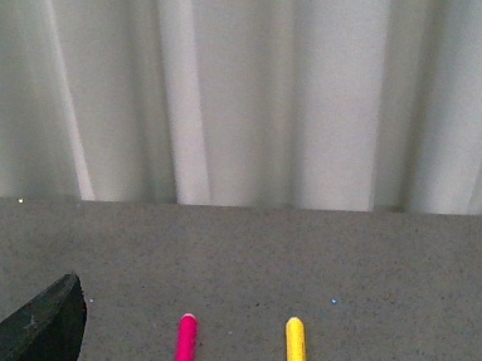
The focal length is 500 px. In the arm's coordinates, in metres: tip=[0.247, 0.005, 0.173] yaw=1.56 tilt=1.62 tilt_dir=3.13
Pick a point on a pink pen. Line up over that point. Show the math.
Pink pen: at (188, 325)
Spot straight below the gripper: below the picture
Error right in the picture: about -0.064 m
Error up in the picture: about 0.270 m
Picture right, in the arm's axes = (cos(yaw), sin(yaw)) = (cos(1.56), sin(1.56)) = (0.011, 1.000)
Picture up, in the arm's axes = (-sin(yaw), cos(yaw)) = (-1.000, 0.011)
Move = error right * picture right + error up * picture up = -0.064 * (0.011, 1.000) + 0.270 * (-1.000, 0.011) = (-0.271, -0.061) m
New position = tip + move = (0.247, 0.005) + (-0.271, -0.061) = (-0.024, -0.056) m
Distance to move = sqrt((-0.271)^2 + (-0.061)^2) = 0.278 m
Lined up before moving (within 0.02 m)? 0.278 >= 0.02, so no
